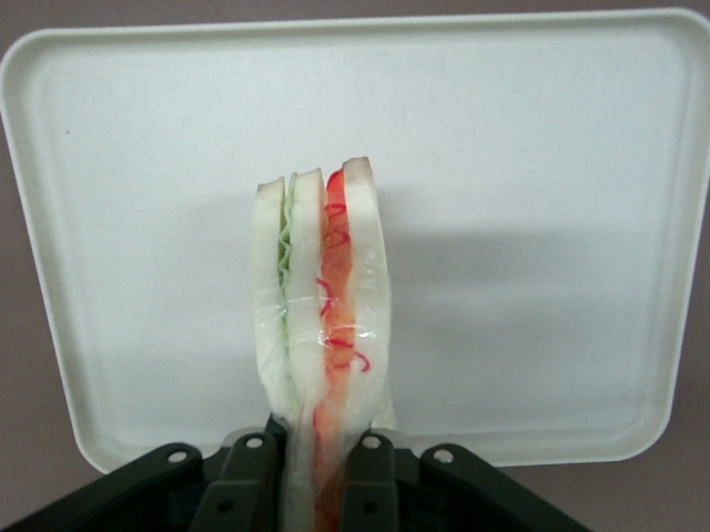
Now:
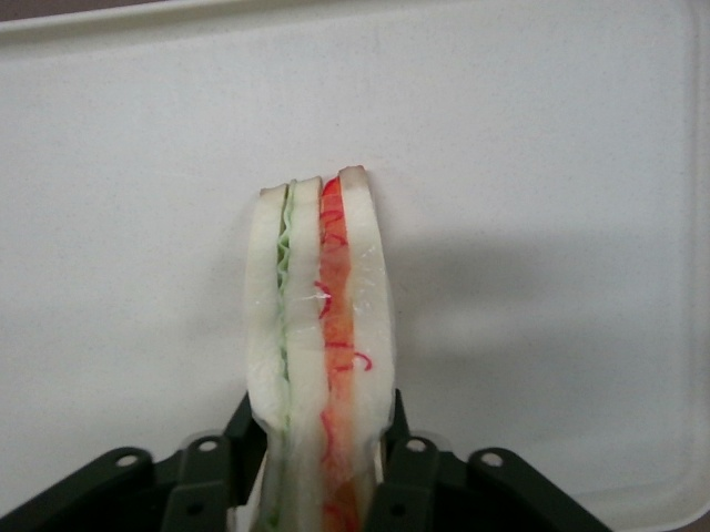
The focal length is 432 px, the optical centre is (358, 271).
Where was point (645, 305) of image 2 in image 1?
[621, 289]
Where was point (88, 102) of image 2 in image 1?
[215, 89]
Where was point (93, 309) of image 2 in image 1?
[199, 249]
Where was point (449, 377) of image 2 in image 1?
[465, 329]
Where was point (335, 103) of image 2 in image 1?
[404, 109]
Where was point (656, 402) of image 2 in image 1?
[620, 365]
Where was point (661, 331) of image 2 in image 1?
[631, 311]
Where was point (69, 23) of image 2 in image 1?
[209, 28]
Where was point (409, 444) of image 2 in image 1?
on the gripper
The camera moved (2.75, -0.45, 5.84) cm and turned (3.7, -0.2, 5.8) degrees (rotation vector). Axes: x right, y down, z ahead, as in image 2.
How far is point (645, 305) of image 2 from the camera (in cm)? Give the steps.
In image 1: (621, 289)
Lens distortion: small
Without the rotation = (621, 289) rotated by (-3.7, 0.2, -5.8) degrees = (626, 290)
Disparity in x = 626 - 645 = -19 px
Pixels from centre = 626 - 358 = 268 px
Depth = (focal length * move right - pixels from centre * move ahead) / disparity = (432 * 2.75 - 268 * 5.84) / (-19) = (1188 - 1565.12) / (-19) = -377.12 / (-19) = 19.8 cm
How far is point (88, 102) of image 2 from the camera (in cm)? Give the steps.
In image 1: (215, 89)
Lens distortion: small
Without the rotation = (215, 89) rotated by (-3.7, 0.2, -5.8) degrees = (204, 136)
Disparity in x = 204 - 88 = 116 px
Pixels from centre = 204 - 358 = -154 px
Depth = (focal length * move right - pixels from centre * move ahead) / disparity = (432 * 2.75 - (-154) * 5.84) / 116 = (1188 - (-899.36)) / 116 = 2087.36 / 116 = 18.0 cm
